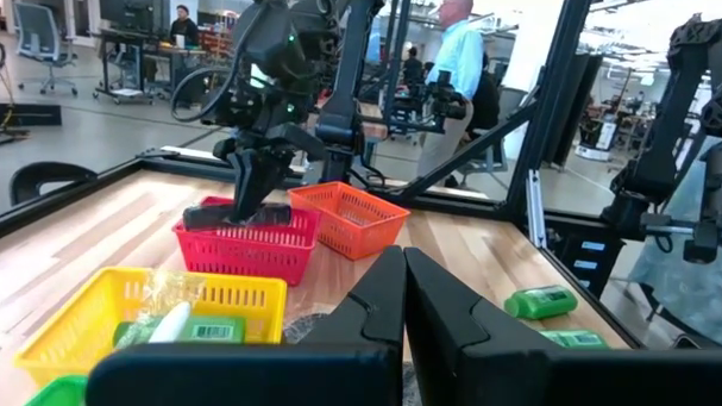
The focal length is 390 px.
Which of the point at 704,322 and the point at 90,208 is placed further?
the point at 704,322

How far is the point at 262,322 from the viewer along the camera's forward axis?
0.371 metres

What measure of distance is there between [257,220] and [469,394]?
421mm

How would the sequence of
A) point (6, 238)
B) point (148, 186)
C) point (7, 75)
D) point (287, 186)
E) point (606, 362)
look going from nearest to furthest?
point (606, 362) → point (6, 238) → point (148, 186) → point (287, 186) → point (7, 75)

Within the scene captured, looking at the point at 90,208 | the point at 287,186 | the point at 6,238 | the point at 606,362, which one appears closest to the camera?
the point at 606,362

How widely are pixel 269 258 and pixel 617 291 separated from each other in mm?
3485

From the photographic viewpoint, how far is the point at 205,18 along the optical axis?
13.921 feet

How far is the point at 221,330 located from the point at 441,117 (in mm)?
1926

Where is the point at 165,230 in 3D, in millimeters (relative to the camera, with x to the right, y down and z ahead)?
(-291, 41, 576)

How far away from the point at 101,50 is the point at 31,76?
29.55 inches

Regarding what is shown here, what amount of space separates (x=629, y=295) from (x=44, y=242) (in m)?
3.662

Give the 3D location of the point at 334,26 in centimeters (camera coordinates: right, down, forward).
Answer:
(-3.7, -24.9, 54.4)

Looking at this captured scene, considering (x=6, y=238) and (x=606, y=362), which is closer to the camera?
(x=606, y=362)

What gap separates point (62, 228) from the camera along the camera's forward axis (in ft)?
1.755

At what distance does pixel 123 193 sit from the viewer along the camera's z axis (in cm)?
68.1

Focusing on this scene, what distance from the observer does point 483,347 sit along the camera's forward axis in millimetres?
56

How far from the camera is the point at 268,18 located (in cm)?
42.1

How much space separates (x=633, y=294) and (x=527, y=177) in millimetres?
3013

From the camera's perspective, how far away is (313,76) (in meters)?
0.472

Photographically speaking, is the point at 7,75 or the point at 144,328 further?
the point at 7,75

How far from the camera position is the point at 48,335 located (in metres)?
0.274

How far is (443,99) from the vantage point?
6.711ft

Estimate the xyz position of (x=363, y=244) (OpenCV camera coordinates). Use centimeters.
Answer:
(0.4, 6.1, 56.2)
